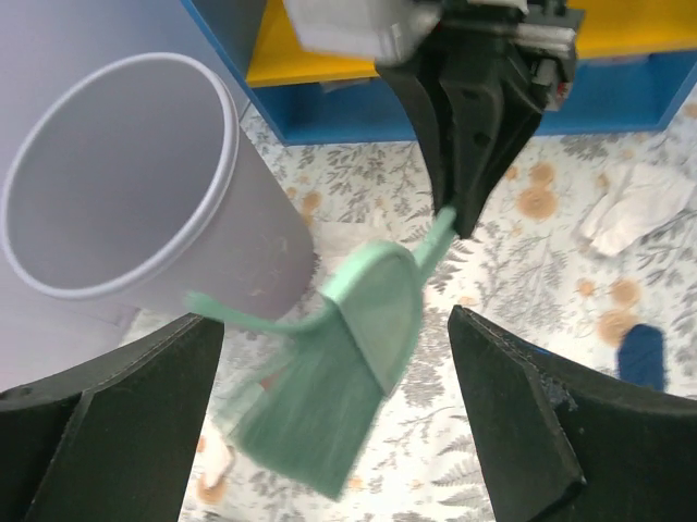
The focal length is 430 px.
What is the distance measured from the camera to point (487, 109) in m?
0.17

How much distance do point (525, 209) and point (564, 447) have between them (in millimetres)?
503

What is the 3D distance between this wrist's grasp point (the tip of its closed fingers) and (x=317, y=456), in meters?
0.08

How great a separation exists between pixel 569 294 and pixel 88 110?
55.6 cm

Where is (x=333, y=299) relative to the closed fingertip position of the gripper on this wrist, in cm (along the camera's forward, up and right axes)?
(1.5, 0.5, -0.1)

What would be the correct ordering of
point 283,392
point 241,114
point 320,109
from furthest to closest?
point 241,114, point 320,109, point 283,392

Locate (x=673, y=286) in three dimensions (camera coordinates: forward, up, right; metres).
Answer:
(0.454, -0.023, 0.359)

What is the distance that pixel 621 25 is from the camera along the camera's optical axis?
41.5 centimetres

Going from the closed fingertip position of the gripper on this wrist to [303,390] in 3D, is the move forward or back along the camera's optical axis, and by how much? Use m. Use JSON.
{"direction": "forward", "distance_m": 0.019}

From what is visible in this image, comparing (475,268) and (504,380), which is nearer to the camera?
(504,380)

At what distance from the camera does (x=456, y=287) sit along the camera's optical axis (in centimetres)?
52.1

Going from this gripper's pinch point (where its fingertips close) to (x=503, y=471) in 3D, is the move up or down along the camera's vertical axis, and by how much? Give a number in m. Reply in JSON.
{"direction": "down", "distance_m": 0.032}

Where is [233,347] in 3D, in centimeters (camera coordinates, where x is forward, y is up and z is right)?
(58.1, -11.2, -14.5)

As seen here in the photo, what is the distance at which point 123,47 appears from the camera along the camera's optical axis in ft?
1.72

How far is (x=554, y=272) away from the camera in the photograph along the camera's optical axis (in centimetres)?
49.4

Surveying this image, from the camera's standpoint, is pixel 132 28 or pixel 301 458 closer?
pixel 301 458

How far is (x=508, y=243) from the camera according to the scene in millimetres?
521

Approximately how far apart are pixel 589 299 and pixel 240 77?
1.616 feet

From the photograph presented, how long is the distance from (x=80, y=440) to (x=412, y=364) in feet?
1.52

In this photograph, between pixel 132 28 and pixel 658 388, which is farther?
pixel 132 28

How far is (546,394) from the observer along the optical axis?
0.08 meters

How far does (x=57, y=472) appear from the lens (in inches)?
2.55

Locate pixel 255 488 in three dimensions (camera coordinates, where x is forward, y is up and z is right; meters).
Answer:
(0.509, -0.269, -0.102)

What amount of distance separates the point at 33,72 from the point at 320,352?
19.04 inches

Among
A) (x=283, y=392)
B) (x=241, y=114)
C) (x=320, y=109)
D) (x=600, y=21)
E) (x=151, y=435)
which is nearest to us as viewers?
(x=151, y=435)

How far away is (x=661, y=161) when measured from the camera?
50.1cm

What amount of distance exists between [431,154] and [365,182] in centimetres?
39.6
